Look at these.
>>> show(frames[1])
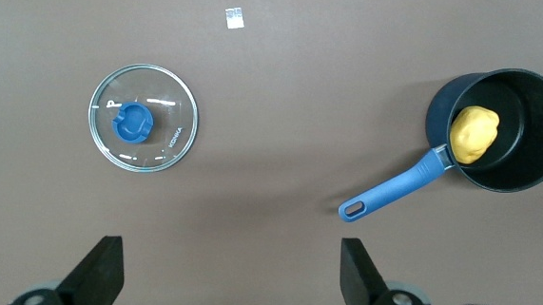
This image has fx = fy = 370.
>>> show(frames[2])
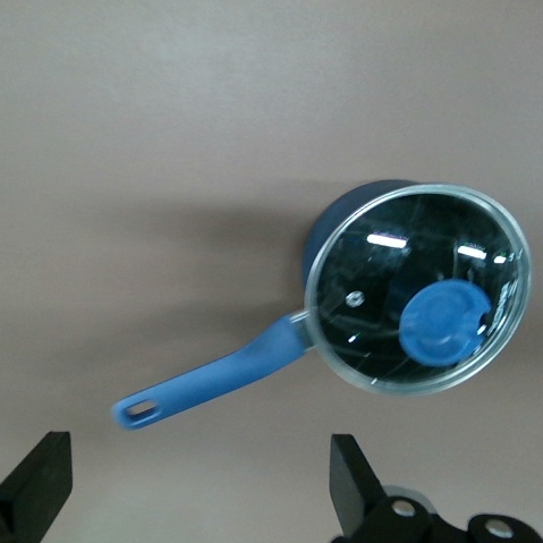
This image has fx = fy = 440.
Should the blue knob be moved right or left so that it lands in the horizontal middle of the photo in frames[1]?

Right

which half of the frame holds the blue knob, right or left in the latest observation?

Right

